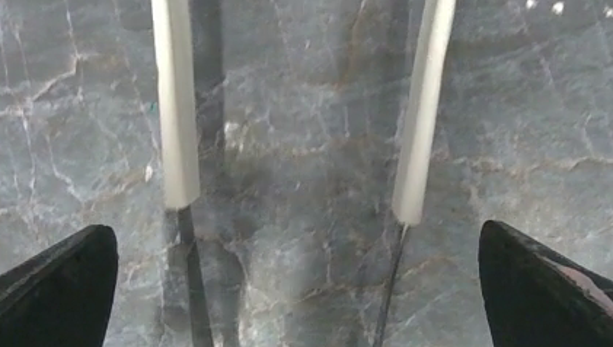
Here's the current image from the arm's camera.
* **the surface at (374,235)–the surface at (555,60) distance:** 0.07 m
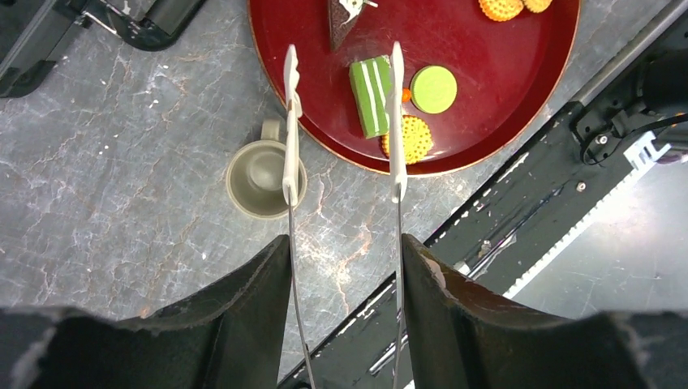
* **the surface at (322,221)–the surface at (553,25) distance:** 0.30 m
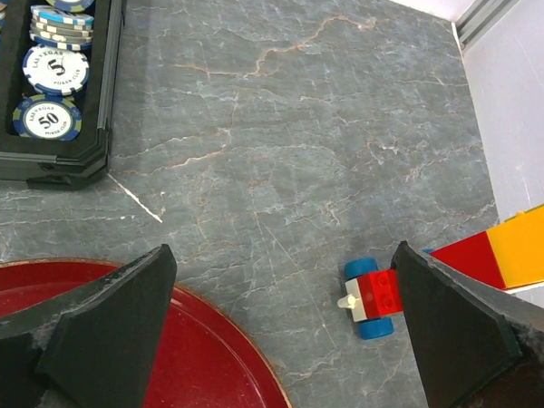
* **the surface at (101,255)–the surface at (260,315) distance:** 0.12 m
